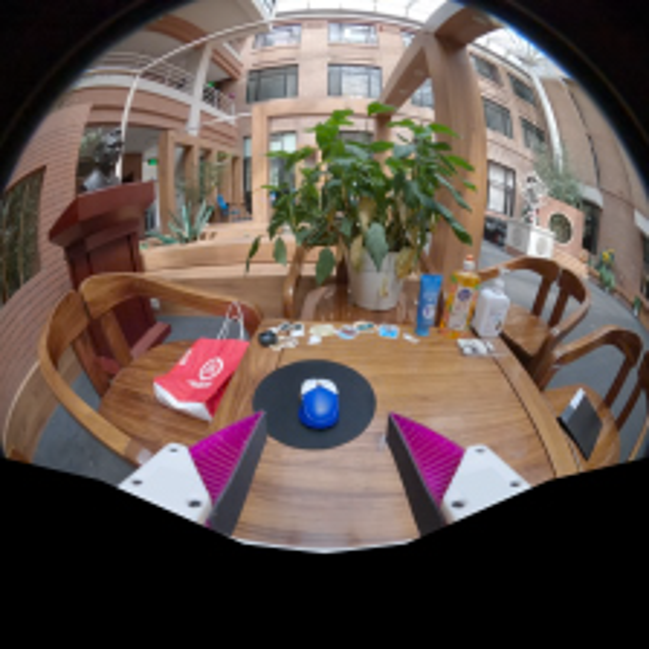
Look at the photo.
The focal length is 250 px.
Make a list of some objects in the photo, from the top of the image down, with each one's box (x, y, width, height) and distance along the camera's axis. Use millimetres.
green potted plant: [264, 110, 208, 200], 874 mm
wooden chair: [284, 246, 133, 78], 1268 mm
orange liquid bottle: [440, 255, 41, 84], 567 mm
white pump bottle: [472, 269, 38, 70], 559 mm
blue tube: [414, 275, 29, 61], 560 mm
red paper bag: [154, 304, 95, 116], 612 mm
small sticker: [380, 324, 20, 15], 635 mm
small sticker: [339, 324, 20, 15], 633 mm
round black mouse pad: [252, 359, 125, 90], 436 mm
blue computer mouse: [298, 380, 41, 49], 372 mm

